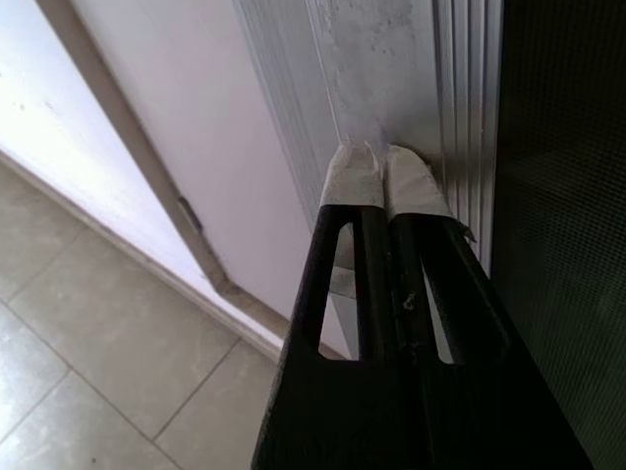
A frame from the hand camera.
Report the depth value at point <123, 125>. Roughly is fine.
1.0 metres
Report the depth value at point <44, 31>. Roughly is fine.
0.8 metres
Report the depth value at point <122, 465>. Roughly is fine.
1.4 metres
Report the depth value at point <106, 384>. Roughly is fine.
1.5 metres
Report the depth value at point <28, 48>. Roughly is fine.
0.9 metres
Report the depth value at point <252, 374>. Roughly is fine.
1.4 metres
